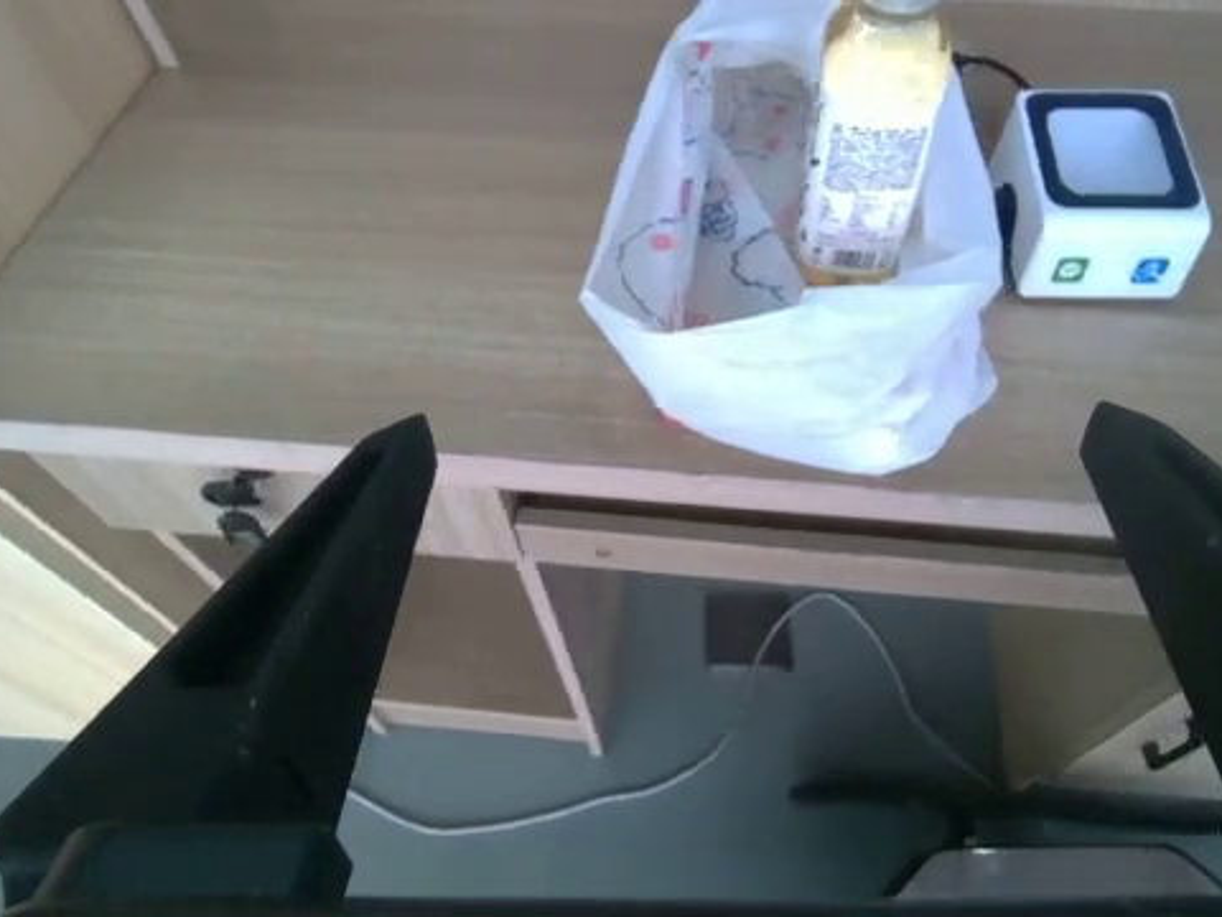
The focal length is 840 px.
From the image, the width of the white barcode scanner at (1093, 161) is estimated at 9.4 cm.
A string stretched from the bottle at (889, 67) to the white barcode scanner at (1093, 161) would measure 15.4 cm.
